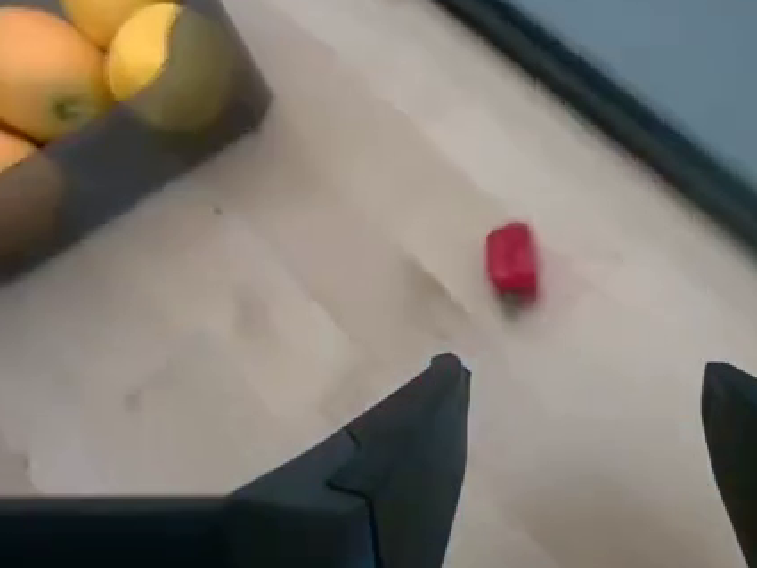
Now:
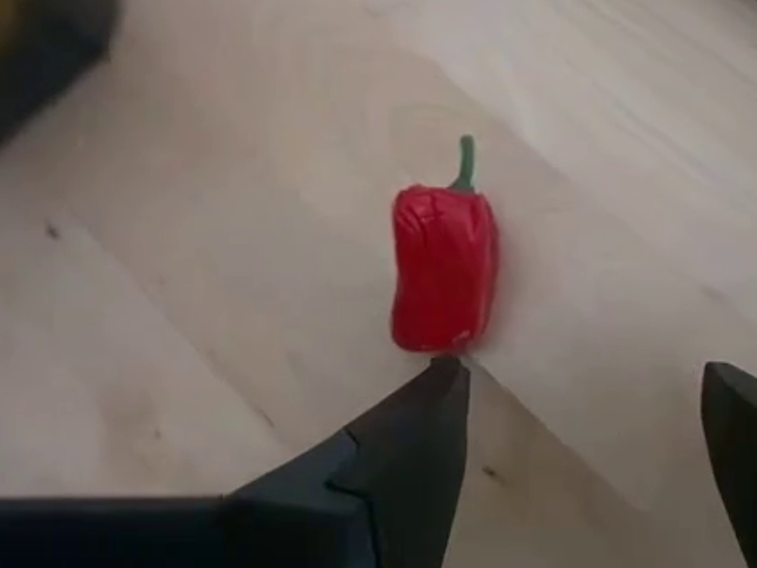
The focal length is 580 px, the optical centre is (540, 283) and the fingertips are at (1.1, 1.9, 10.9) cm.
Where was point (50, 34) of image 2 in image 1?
[237, 115]
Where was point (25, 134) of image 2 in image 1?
[209, 163]
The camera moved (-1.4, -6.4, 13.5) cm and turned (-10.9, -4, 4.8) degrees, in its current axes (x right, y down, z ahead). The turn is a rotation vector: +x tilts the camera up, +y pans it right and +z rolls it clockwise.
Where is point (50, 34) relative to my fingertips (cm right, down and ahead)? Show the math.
Match in image 1: (237, 115)
Lens distortion: small
Corrected for the turn = (237, 115) rotated by (10.9, 4, -4.8) degrees = (249, 22)
Parallax in x = 249 − 50 = 199 px
Pixels from centre = 249 − 540 = -291 px
Depth = (focal length × move right − pixels from centre × move ahead) / parallax = (580 × (-1.4) − (-291) × 13.5) / 199 = (-812 − (-3928.5)) / 199 = 3116.5 / 199 = 15.7 cm
Right of the camera = (x − centre x) × depth / focal length = (50 − 540) × 15.7 / 580 = -13.3 cm
Down from the camera = (y − centre y) × depth / focal length = (34 − 283) × 15.7 / 580 = -6.7 cm
Offset = (right, down, depth) − fingertips = (-13.3, -6.7, 15.7) − (1.1, 1.9, 10.9) = (-14.4, -8.6, 4.8) cm
Would closing now pinch that exact spot? no
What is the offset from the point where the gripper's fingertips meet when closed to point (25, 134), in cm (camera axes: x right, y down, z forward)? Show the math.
Match in image 1: (209, 163)
Lens distortion: small
Corrected for the turn = (209, 163) rotated by (10.9, 4, -4.8) degrees = (231, 77)
Parallax in x = 231 − 25 = 206 px
Pixels from centre = 231 − 540 = -309 px
Depth = (focal length × move right − pixels from centre × move ahead) / parallax = (580 × (-1.4) − (-309) × 13.5) / 206 = (-812 − (-4171.5)) / 206 = 3359.5 / 206 = 16.3 cm
Right of the camera ≈ -14.7 cm
Down from the camera ≈ -4.2 cm
Offset = (right, down, depth) − fingertips = (-14.7, -4.2, 16.3) − (1.1, 1.9, 10.9) = (-15.8, -6.1, 5.4) cm
Would closing now pinch that exact spot? no
